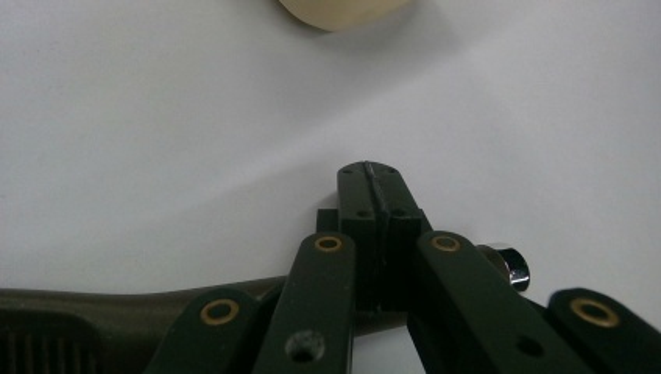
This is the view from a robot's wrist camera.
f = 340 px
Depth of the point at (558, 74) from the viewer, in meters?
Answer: The depth is 0.173 meters.
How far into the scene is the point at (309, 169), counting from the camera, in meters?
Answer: Close to 0.112 meters.
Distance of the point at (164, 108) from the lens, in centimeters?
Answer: The camera is 10.4 centimeters from the point at (164, 108).
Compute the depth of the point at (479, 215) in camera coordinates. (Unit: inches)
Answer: The depth is 5.0 inches.
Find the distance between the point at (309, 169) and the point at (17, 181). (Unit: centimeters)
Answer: Just about 7.8 centimeters.
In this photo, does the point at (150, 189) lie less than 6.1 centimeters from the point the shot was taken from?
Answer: no
